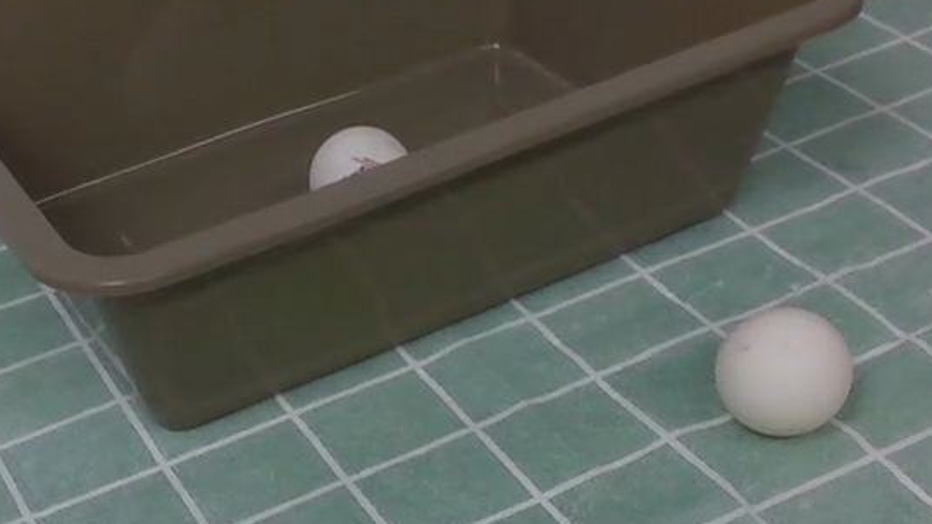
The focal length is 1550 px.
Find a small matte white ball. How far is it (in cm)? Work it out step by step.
Position in the image: (782, 357)
Opposite edges: (715, 373), (851, 373)
Size in pixels = 851 - 715 = 136 px
Real size ≈ 4.0 cm
Distance from the camera = focal length * real size / size in pixels = 1550 * 4.0 / 136 = 45.6 cm
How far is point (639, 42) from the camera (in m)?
0.63
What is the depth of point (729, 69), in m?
0.51
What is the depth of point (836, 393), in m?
0.48
